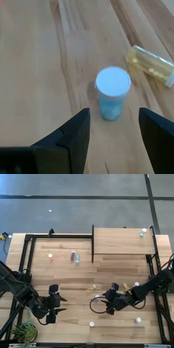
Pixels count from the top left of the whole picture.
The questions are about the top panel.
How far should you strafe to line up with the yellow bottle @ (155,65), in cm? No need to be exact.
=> Best guess: 5 cm to the right.
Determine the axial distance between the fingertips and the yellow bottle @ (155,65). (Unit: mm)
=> It's 88 mm.
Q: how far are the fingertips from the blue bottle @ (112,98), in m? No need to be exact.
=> About 0.01 m.
